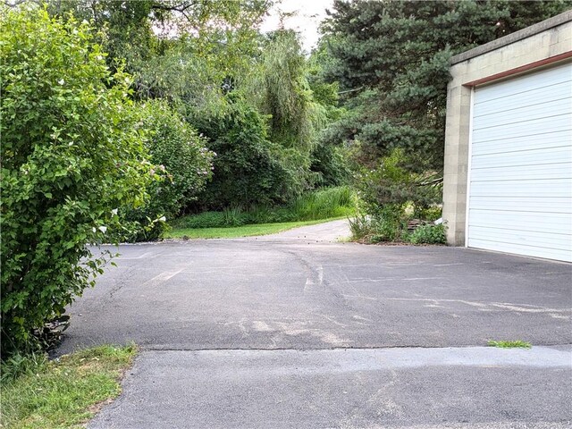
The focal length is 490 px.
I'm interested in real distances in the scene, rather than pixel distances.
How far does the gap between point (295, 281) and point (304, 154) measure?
16.7 metres

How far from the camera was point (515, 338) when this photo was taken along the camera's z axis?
4.62 m

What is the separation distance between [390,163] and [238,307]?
27.6 feet

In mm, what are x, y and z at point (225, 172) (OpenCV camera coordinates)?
(-2781, -1916, 22578)

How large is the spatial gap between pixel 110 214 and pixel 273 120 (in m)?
19.5

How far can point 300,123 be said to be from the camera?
2283 cm

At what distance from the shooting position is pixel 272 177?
2312cm

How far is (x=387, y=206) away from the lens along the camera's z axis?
513 inches

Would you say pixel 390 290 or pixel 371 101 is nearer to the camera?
pixel 390 290

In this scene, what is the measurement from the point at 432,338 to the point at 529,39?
7.75 m

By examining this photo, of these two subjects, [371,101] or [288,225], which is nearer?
[371,101]

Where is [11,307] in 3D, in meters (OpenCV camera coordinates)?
(-2.17, 0.74, 3.87)

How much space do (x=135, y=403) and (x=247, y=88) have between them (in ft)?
60.7

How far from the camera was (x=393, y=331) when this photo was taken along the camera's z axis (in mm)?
4793

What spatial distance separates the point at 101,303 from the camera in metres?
5.85

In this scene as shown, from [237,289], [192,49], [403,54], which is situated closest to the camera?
[237,289]

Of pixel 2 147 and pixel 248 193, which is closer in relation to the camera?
pixel 2 147

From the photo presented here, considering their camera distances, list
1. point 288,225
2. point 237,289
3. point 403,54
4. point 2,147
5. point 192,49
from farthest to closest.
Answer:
point 288,225 > point 192,49 > point 403,54 > point 237,289 > point 2,147

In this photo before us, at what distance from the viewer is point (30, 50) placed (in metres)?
3.87

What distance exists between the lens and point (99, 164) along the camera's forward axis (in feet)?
13.4

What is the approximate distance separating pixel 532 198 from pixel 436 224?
2771 millimetres

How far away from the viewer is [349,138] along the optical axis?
1386cm

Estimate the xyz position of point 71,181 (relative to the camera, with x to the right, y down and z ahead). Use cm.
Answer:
(-166, -25, 380)
